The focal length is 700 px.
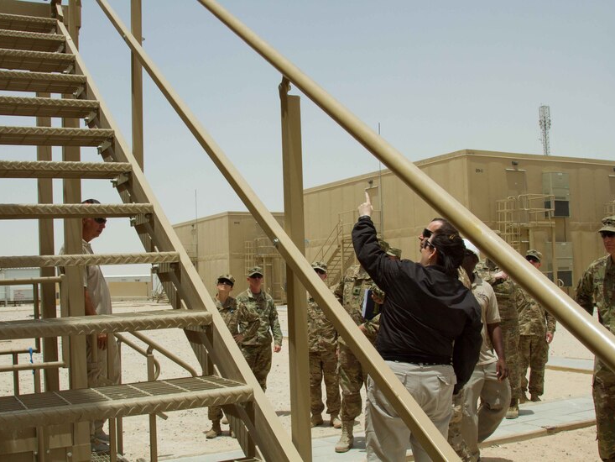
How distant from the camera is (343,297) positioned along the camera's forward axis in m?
8.11

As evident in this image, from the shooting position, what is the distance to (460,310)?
3487 millimetres

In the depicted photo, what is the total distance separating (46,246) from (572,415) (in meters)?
5.81

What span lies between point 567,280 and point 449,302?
2336 centimetres

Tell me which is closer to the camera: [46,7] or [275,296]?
[46,7]

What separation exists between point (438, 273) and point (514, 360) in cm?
492

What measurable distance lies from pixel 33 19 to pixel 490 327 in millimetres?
4357

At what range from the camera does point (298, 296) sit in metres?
2.48

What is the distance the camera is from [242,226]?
36.6 m

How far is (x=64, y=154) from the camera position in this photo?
180 inches

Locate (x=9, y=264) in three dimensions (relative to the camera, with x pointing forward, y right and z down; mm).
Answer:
(2965, -1256, 140)

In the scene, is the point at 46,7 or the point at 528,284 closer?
the point at 528,284

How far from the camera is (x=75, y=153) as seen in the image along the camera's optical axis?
450 cm

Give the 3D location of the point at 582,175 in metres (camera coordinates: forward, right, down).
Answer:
(25.90, 10.18, -2.06)

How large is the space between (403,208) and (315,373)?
55.1ft

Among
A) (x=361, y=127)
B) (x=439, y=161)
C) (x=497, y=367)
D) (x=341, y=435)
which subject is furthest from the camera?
(x=439, y=161)

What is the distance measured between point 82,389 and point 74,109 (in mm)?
2300

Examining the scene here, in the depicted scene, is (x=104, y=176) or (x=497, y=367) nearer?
(x=104, y=176)

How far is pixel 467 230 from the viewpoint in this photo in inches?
65.8

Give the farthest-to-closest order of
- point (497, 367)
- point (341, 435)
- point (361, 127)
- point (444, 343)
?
point (341, 435) > point (497, 367) > point (444, 343) > point (361, 127)

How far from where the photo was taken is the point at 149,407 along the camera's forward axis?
2.39m

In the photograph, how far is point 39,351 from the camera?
552cm

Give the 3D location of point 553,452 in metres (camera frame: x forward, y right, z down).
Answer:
(6.45, 2.26, 2.04)
